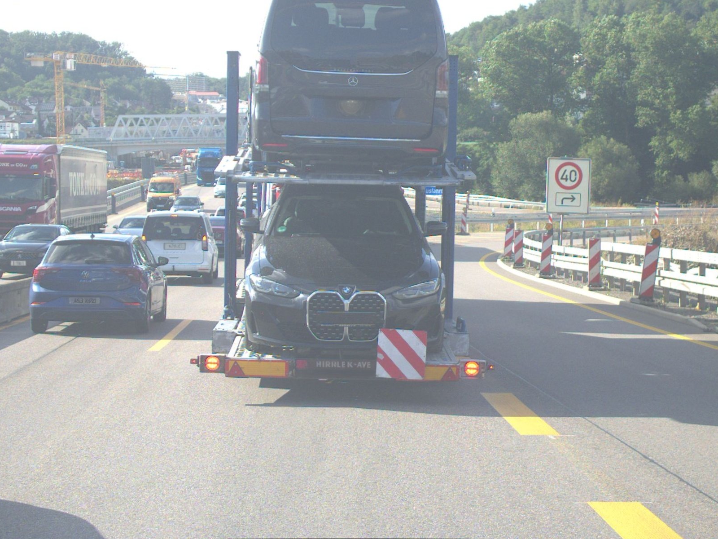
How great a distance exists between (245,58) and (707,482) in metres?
8.55

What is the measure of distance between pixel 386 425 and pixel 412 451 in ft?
5.13

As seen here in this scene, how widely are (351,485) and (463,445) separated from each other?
2063mm

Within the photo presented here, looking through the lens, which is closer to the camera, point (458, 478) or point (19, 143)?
point (458, 478)

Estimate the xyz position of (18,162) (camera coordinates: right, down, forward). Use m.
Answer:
(-11.91, -3.70, 53.59)

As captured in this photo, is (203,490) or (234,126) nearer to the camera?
(203,490)

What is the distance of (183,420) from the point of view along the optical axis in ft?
41.5

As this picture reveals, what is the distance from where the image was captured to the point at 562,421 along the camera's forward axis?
12917 millimetres

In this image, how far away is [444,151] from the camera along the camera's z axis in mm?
13898

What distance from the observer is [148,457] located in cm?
1052

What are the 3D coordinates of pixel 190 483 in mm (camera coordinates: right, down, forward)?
(-1045, 1322, 9543)

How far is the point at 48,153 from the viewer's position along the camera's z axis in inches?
2127

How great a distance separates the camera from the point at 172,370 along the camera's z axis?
16851 millimetres

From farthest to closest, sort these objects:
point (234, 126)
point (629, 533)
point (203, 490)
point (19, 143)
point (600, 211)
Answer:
point (19, 143), point (600, 211), point (234, 126), point (203, 490), point (629, 533)

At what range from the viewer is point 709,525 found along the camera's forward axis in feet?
27.4

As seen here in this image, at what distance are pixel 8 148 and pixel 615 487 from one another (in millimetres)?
49151

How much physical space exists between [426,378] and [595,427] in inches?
61.5

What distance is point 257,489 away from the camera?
9.36m

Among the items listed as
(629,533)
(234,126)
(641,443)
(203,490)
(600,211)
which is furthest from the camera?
(600,211)

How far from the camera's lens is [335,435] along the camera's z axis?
38.7 ft

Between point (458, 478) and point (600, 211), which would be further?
point (600, 211)

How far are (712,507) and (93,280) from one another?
1387cm

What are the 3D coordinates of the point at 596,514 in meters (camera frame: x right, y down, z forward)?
(1.32, 1.36, 8.59)
